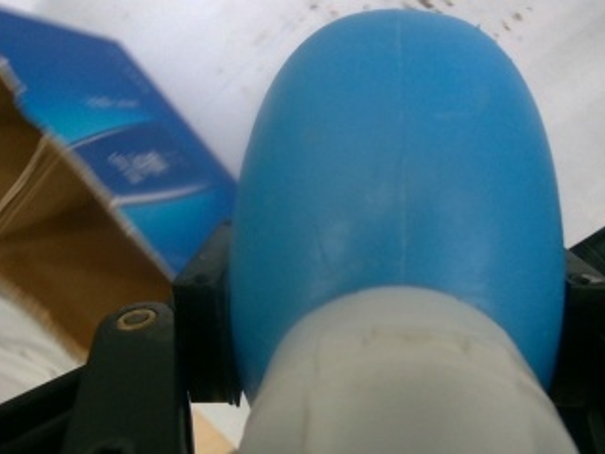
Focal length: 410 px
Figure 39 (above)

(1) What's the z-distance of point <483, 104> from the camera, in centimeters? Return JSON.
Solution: {"estimate_cm": 7.0}
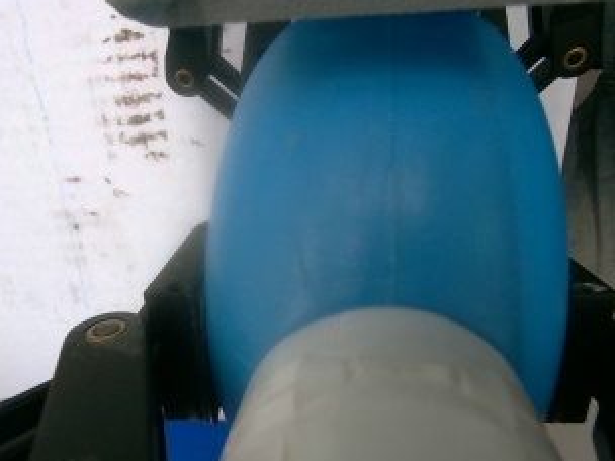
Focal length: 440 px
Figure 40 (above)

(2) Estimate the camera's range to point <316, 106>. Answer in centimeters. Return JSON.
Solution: {"estimate_cm": 6.9}
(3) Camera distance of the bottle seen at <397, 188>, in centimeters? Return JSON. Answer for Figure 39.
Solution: {"estimate_cm": 6.6}
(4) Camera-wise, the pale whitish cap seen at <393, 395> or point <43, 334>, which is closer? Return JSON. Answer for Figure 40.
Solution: {"estimate": "pale whitish cap seen at <393, 395>"}
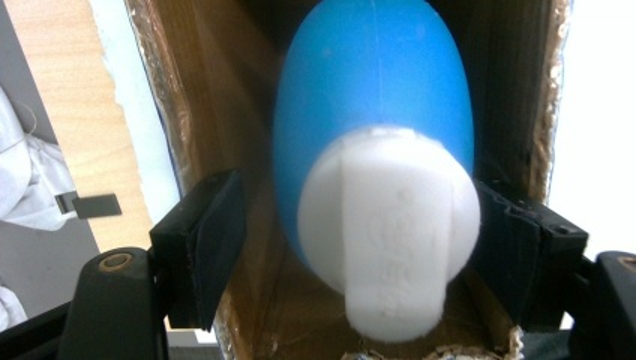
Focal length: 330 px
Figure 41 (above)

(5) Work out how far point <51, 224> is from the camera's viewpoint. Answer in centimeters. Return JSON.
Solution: {"estimate_cm": 105.3}
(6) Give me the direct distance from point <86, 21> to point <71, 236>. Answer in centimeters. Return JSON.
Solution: {"estimate_cm": 112.0}
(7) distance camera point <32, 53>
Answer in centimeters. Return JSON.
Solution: {"estimate_cm": 26.3}
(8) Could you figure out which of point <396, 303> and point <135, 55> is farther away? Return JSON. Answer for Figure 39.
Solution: {"estimate": "point <135, 55>"}
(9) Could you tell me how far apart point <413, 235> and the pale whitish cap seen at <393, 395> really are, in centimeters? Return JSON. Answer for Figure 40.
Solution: {"estimate_cm": 2.4}
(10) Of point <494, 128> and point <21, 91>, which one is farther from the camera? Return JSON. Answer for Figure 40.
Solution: {"estimate": "point <21, 91>"}
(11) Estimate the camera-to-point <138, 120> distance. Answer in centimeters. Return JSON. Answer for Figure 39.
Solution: {"estimate_cm": 30.7}
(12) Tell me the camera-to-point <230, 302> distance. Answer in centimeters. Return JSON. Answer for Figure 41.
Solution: {"estimate_cm": 9.5}
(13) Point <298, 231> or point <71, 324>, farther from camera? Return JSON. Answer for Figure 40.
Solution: {"estimate": "point <71, 324>"}
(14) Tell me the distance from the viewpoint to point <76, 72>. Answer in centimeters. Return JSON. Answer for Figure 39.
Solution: {"estimate_cm": 28.3}
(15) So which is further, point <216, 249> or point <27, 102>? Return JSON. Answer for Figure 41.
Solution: {"estimate": "point <27, 102>"}
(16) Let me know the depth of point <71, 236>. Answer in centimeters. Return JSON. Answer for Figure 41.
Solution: {"estimate_cm": 109.6}
